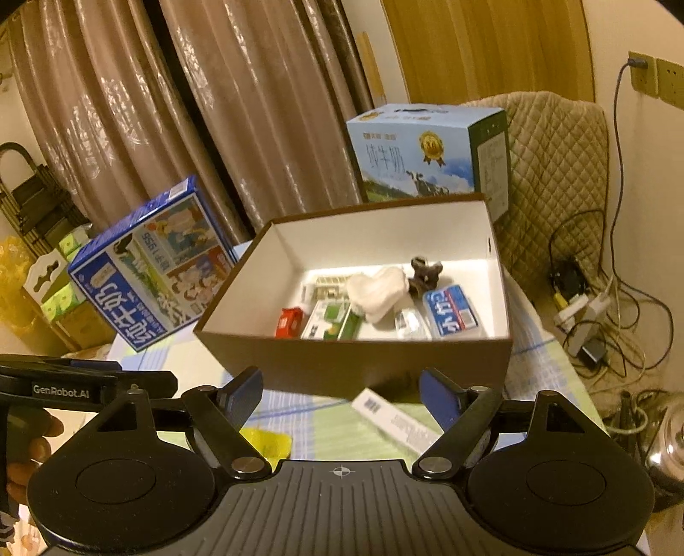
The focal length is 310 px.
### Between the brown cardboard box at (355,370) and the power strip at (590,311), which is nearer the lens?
The brown cardboard box.

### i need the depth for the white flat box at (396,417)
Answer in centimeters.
29 cm.

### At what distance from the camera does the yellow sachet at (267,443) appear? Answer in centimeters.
34 cm.

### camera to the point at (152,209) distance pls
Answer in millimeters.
432 mm.

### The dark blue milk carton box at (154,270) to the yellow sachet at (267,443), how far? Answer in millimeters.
344 mm.

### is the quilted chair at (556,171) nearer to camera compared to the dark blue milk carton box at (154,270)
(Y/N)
N.

